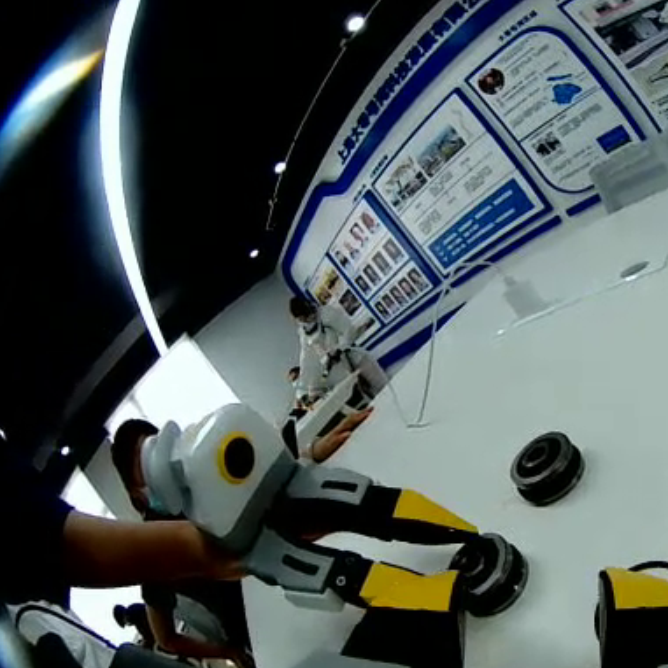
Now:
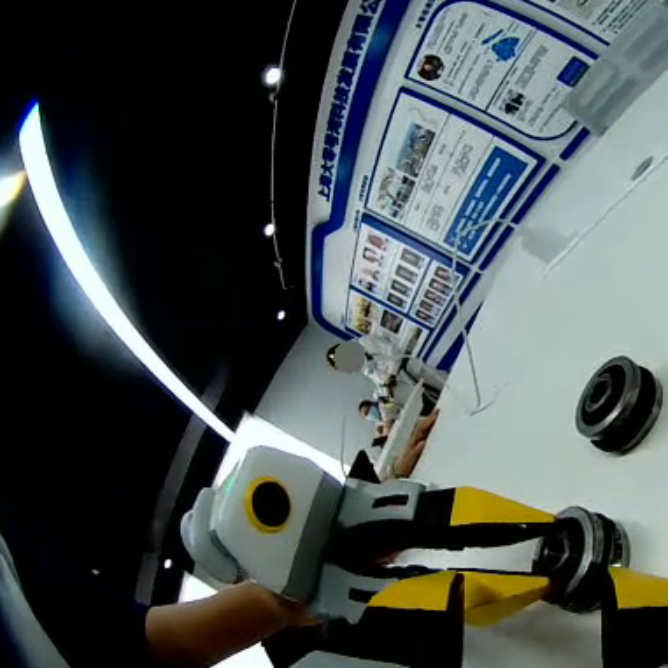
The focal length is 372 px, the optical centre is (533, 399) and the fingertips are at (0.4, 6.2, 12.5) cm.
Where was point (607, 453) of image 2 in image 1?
[528, 501]
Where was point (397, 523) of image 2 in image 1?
[342, 505]
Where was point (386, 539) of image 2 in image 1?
[326, 518]
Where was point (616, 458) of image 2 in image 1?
[534, 507]
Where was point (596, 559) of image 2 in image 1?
[501, 577]
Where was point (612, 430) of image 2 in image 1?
[538, 486]
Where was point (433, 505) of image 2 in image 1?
[377, 498]
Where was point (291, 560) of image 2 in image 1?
[239, 513]
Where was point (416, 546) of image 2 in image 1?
[350, 530]
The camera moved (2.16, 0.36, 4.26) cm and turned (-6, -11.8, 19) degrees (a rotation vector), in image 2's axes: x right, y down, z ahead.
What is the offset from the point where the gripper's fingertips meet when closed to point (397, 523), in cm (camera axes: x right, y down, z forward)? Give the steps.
Same point in image 1: (342, 505)
Lens distortion: too large to triangulate
Estimated depth: about 16.5 cm
Right of the camera: about -6.6 cm
Down from the camera: about 6.0 cm
From the fingertips = (right, down, depth) - fingertips = (-6.6, 6.0, 16.5) - (0.4, 6.2, 12.5) = (-7.0, -0.2, 4.0) cm
Between the fingers? no
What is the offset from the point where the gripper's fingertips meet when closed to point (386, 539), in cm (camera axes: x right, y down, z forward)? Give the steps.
Same point in image 1: (326, 518)
Lens distortion: too large to triangulate
Estimated depth: about 17.3 cm
Right of the camera: about -7.6 cm
Down from the camera: about 7.3 cm
From the fingertips = (right, down, depth) - fingertips = (-7.6, 7.3, 17.3) - (0.4, 6.2, 12.5) = (-8.0, 1.1, 4.8) cm
Between the fingers? no
